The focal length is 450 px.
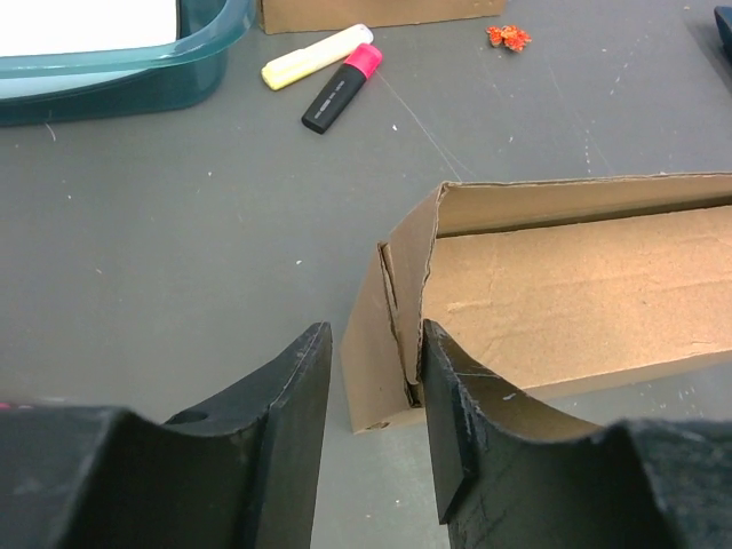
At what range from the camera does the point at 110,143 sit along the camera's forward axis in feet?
1.192

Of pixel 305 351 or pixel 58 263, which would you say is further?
pixel 58 263

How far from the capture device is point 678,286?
168 mm

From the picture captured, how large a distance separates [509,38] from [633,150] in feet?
0.565

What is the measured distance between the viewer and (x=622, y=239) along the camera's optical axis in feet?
0.563

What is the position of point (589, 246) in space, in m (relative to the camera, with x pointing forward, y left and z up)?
(0.168, -0.082, 0.011)

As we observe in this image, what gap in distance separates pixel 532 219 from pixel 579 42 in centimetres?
44.8

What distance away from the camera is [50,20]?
349mm

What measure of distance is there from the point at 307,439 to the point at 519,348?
8.1cm

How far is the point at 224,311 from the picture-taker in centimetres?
32.7

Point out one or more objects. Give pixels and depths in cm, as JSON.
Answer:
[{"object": "paper box", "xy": [549, 297], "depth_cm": 15.8}]

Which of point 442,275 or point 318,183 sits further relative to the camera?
point 318,183

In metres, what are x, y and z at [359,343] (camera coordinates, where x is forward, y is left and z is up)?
(0.221, 0.006, -0.034)

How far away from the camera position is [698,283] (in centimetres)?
17.1

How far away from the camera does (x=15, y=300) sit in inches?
12.16

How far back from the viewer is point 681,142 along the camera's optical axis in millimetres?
459

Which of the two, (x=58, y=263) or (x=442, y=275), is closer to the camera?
(x=442, y=275)

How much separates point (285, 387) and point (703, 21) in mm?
701
